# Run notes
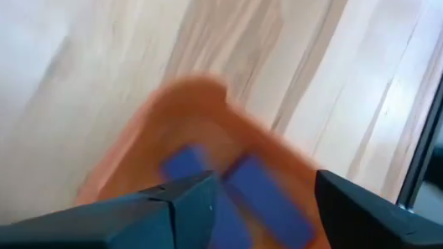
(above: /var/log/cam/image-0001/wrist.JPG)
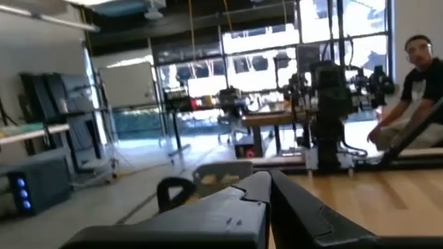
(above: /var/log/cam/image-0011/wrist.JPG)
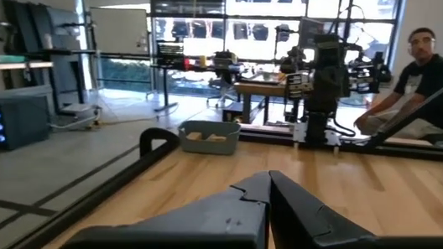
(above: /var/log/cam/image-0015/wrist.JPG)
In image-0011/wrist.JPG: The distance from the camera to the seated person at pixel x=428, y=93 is two hundred eight centimetres.
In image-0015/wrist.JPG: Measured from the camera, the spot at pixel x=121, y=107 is four hundred seventy-nine centimetres away.
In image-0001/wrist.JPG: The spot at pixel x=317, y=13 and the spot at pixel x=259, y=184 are thirteen centimetres apart.
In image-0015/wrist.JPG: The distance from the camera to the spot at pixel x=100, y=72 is four hundred ninety-five centimetres.
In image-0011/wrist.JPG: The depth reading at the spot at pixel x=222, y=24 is four hundred eighty centimetres.
